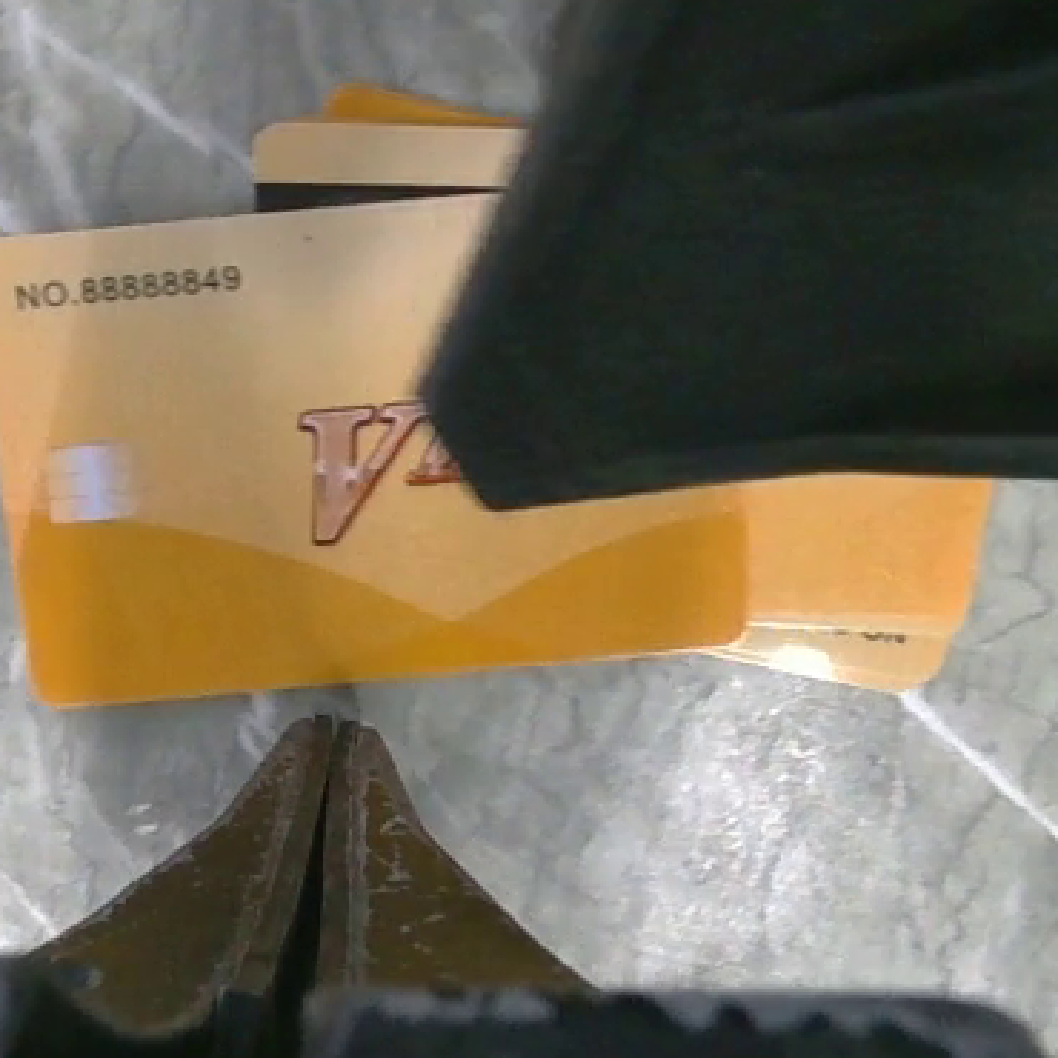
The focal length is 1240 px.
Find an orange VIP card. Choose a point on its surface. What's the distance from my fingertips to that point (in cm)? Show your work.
Where the fingertips would meet: at (338, 750), depth ≈ 14.9 cm
Orange VIP card: at (261, 547), depth ≈ 14.1 cm
Forward = object depth - fingertip depth = 14.1 - 14.9 = -0.8 cm
Right of the fingertips ≈ -0.8 cm
Down from the fingertips ≈ -2.4 cm
Straight-line distance = √(forward² + right² + down²) = √((-0.8)² + (-0.8)² + (-2.4)²) = 2.7 cm
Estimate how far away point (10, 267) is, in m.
0.134
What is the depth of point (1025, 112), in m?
0.063
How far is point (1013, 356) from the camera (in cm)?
7.4
